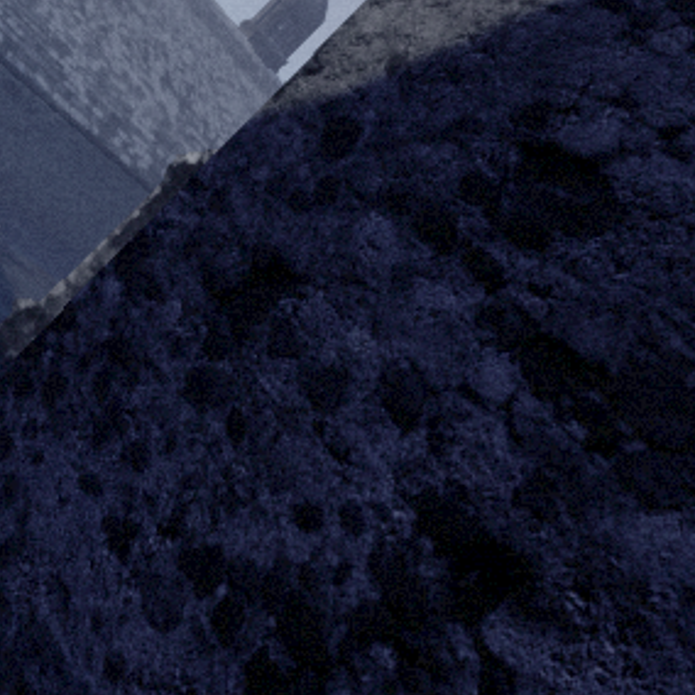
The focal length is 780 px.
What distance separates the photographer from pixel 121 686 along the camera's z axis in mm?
2250

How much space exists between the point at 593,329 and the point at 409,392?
0.54 metres

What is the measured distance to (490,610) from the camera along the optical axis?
1778 millimetres

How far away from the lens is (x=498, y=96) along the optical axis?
2.58 metres

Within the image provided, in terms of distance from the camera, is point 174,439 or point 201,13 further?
point 201,13

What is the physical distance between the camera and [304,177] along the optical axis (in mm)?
2938

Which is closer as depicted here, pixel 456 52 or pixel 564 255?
pixel 564 255

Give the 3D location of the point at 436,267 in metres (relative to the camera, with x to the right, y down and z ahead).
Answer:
(0.28, -0.25, 2.36)

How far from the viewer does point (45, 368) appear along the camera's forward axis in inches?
127

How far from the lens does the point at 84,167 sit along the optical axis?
887 inches

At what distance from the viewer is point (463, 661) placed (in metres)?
1.76

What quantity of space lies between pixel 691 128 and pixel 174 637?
2.01 meters

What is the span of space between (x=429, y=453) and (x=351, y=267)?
2.51 feet

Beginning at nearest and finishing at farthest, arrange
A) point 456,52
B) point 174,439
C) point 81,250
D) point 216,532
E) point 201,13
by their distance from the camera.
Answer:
point 216,532, point 174,439, point 456,52, point 81,250, point 201,13

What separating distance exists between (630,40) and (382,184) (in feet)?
3.03

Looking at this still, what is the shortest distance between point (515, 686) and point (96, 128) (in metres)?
22.8

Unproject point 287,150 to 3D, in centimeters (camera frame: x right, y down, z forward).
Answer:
(-23, -79, 308)

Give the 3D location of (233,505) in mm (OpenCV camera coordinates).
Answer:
(-324, 454, 2345)

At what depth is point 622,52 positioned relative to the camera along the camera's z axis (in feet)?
7.79

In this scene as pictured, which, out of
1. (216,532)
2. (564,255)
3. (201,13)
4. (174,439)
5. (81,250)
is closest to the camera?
(564,255)

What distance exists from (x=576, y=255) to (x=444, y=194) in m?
0.56

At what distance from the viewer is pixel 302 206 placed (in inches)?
113

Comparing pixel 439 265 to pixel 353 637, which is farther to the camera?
pixel 439 265
